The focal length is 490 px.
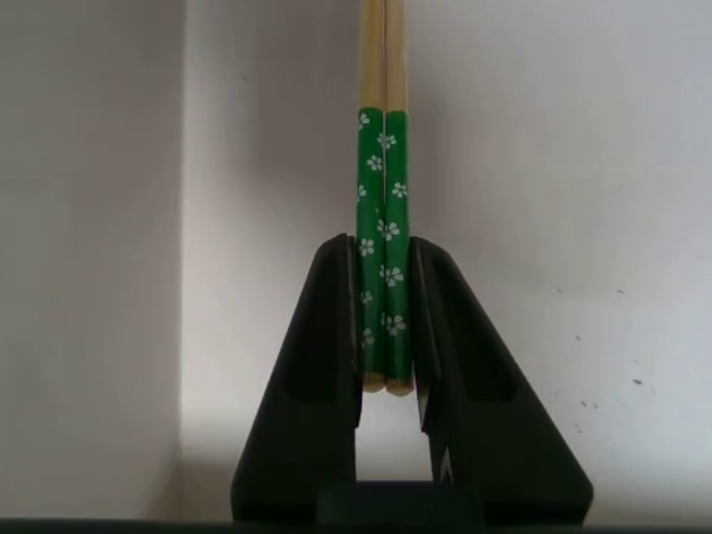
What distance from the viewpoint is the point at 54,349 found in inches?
5.91

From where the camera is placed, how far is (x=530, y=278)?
0.716 ft

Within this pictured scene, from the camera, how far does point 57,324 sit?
0.15 m

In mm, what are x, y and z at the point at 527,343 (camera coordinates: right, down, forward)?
(77, 34, 221)

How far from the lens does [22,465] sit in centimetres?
14.1

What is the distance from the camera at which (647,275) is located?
213mm

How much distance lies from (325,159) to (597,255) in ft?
0.42

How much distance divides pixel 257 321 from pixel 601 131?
17.5 centimetres

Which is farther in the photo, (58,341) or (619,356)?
(619,356)

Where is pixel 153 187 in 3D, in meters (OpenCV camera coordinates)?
(-0.084, -0.033, 0.200)

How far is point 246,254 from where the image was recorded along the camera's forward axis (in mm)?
229

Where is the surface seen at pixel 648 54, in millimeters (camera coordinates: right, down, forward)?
(121, -88, 201)

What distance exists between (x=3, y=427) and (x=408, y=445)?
0.16 m

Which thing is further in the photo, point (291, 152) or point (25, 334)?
point (291, 152)

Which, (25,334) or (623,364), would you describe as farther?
(623,364)

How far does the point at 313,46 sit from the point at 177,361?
158mm

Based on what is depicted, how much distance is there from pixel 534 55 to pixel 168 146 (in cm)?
16.1

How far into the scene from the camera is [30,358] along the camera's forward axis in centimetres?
14.1

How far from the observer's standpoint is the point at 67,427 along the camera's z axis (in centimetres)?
15.9

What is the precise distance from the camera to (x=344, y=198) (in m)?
0.22

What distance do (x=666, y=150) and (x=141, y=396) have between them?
0.801 feet
